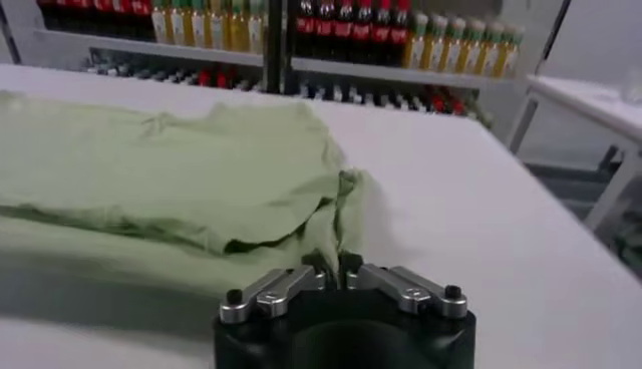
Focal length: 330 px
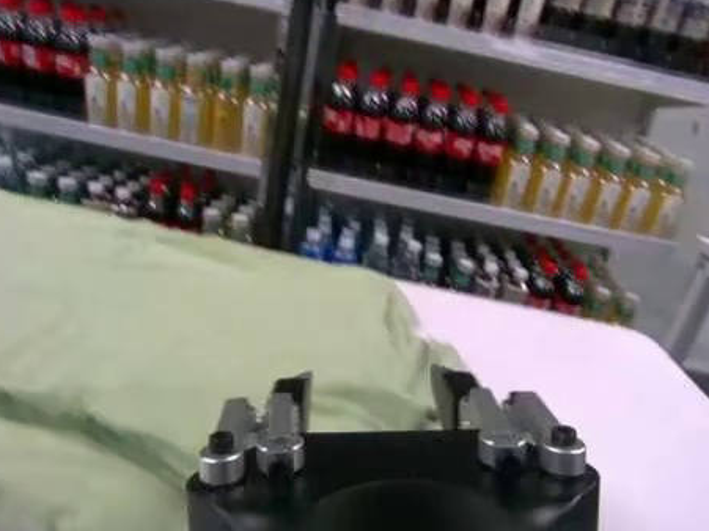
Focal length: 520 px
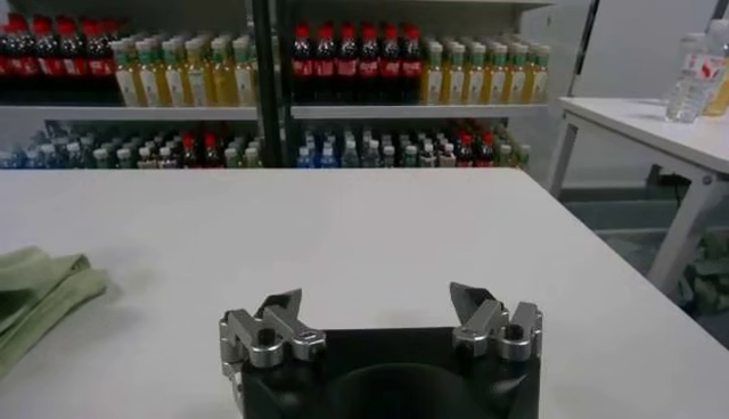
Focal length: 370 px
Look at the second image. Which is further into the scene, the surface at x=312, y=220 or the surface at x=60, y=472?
The surface at x=312, y=220
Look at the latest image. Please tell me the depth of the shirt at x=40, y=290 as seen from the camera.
Approximately 12.2 inches
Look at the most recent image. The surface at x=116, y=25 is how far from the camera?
Approximately 47.8 inches
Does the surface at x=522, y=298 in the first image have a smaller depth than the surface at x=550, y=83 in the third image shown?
Yes
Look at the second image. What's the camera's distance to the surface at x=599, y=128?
Approximately 58.4 inches
